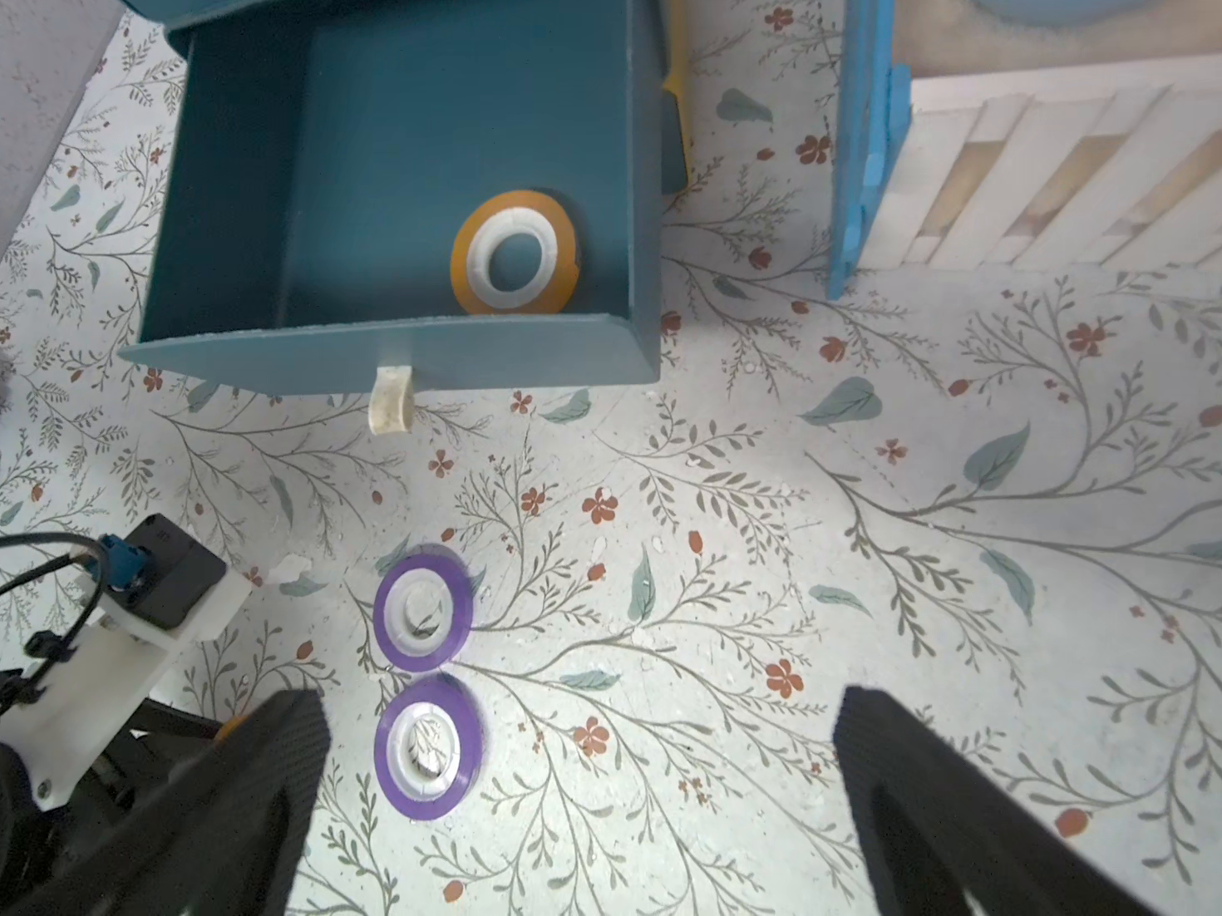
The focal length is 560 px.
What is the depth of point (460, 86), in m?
0.257
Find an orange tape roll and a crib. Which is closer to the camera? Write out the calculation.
Orange tape roll: pixel (522, 211), depth ≈ 23.0 cm
Crib: pixel (1209, 162), depth ≈ 17.7 cm
Comparison: 17.7 < 23.0
Closer: crib
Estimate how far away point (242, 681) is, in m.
0.315
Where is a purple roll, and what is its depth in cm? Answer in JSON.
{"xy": [422, 793], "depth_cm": 26.8}
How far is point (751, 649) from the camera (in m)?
0.244
